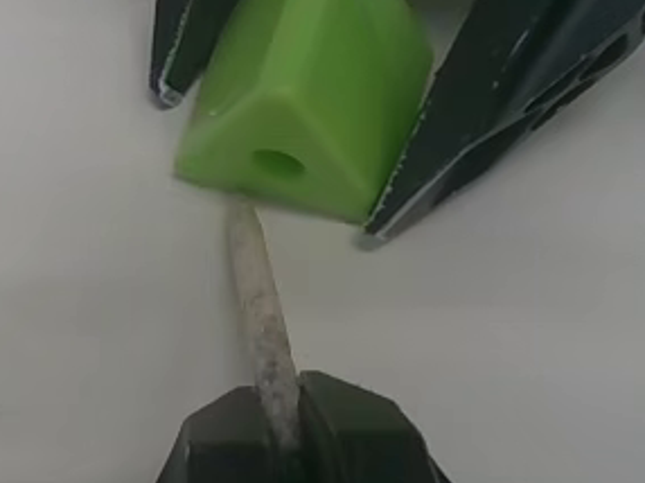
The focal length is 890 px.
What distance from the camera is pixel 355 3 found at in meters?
0.12

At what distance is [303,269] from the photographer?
0.13m

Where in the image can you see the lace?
[255, 321]

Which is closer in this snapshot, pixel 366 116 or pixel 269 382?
pixel 269 382

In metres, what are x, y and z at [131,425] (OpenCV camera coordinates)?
(-0.025, 0.024, 0.112)

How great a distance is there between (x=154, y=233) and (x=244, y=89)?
0.086 feet

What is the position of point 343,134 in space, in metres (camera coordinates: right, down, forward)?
(0.002, -0.013, 0.118)

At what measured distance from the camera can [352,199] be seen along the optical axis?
0.12 m

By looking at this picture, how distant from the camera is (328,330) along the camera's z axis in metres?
0.12

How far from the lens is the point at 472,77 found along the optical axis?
0.12 meters

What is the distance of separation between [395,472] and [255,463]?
0.041 ft

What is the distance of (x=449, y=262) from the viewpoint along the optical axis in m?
0.13

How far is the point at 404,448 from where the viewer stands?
0.07 m

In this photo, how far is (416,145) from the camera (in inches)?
4.73

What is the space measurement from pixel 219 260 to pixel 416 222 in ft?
0.09
